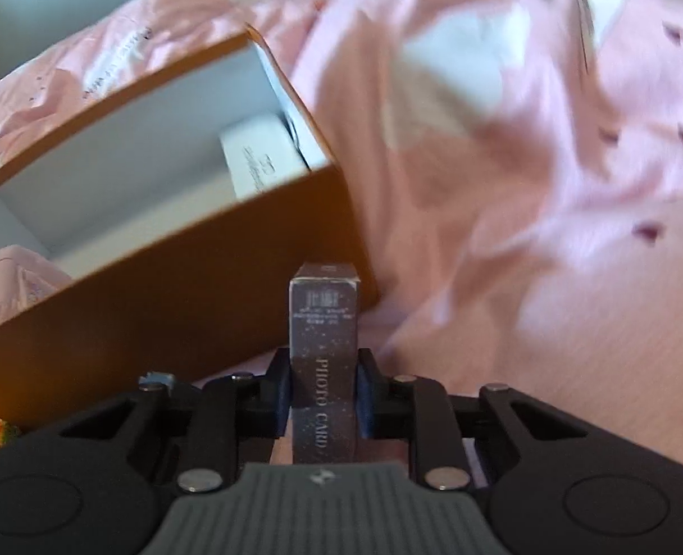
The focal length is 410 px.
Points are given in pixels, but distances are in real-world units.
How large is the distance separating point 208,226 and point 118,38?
683 mm

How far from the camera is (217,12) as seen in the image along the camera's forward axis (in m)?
0.644

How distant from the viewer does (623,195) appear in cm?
17.2

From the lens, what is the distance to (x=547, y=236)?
17.8cm

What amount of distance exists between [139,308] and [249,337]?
2.74 inches

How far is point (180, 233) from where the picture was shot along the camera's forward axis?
0.553 ft

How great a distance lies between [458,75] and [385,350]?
0.184 meters

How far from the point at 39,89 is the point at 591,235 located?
45.54 inches

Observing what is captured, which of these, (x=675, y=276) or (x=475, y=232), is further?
(x=475, y=232)

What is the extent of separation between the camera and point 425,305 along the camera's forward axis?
23.7 centimetres

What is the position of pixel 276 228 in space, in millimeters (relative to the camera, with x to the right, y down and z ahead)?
(-29, -22, 186)

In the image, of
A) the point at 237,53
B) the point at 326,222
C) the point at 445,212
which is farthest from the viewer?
the point at 237,53

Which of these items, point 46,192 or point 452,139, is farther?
point 46,192

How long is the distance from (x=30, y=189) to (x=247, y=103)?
0.230 meters

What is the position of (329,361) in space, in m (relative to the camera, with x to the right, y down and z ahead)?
(-0.004, 0.025, 0.125)

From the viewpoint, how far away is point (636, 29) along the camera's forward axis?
17.7 centimetres

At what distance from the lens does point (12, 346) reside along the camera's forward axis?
179mm

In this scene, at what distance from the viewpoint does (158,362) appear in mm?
229

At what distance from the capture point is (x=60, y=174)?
1.056 ft

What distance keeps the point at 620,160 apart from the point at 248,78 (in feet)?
0.963

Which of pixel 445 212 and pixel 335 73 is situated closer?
pixel 445 212

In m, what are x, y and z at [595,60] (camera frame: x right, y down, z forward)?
(0.155, -0.128, 0.195)

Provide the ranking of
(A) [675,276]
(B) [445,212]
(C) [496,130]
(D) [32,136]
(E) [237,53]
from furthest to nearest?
1. (D) [32,136]
2. (E) [237,53]
3. (B) [445,212]
4. (C) [496,130]
5. (A) [675,276]
